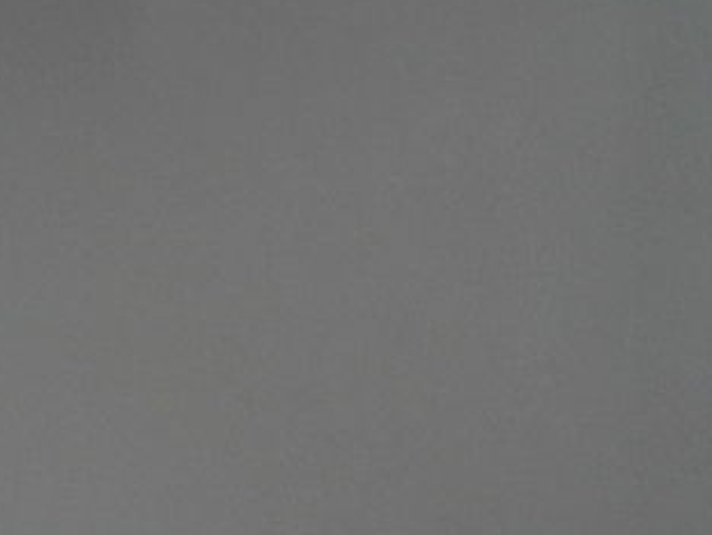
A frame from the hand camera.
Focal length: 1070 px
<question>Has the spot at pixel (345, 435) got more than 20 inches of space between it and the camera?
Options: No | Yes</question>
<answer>No</answer>
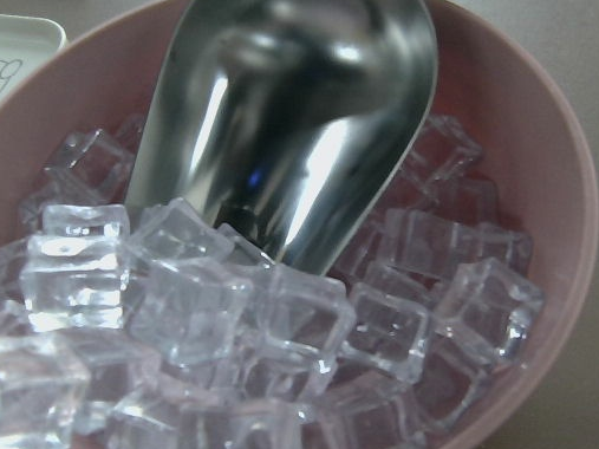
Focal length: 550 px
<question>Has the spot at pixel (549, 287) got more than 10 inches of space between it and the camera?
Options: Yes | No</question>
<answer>No</answer>
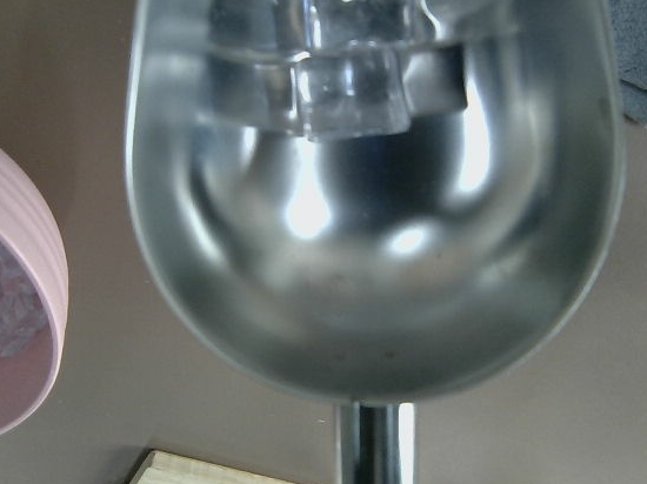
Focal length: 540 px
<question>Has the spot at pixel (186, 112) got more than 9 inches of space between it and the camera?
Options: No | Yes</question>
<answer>No</answer>
